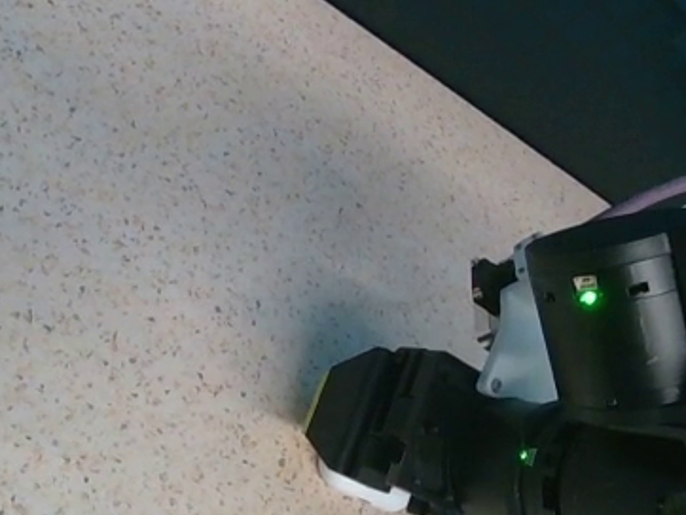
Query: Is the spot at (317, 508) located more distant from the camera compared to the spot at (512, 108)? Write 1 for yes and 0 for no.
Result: 0
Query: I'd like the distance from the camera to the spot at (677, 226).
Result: About 224mm
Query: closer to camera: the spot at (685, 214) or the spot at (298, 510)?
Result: The spot at (685, 214)
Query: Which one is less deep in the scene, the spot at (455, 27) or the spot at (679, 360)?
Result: The spot at (679, 360)
